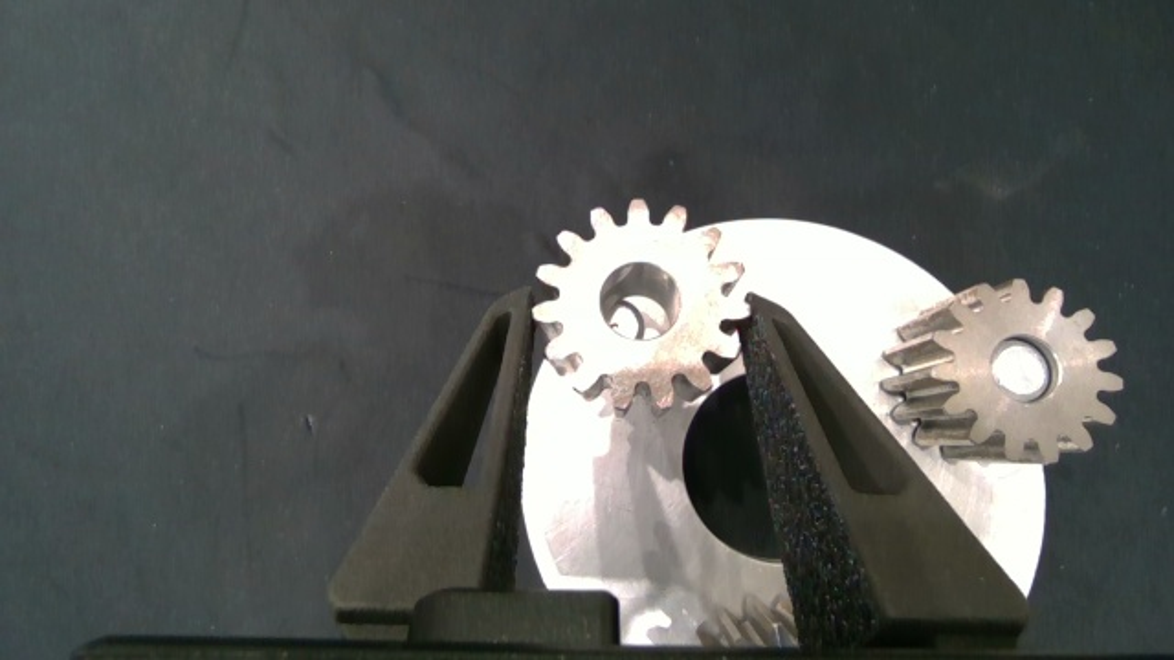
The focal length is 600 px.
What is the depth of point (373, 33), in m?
0.199
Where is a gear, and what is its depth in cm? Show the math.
Pixel: (1000, 382)
Endpoints: (997, 458), (1007, 282)
Span in the image = sqrt((1007 - 997)**2 + (458 - 282)**2) = 176 px
True span ~ 3.9 cm
Depth = focal length * true span / span in the image = 600 * 3.9 / 176 = 13.3 cm
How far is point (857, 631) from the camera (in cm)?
6.9
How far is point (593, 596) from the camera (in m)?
0.061
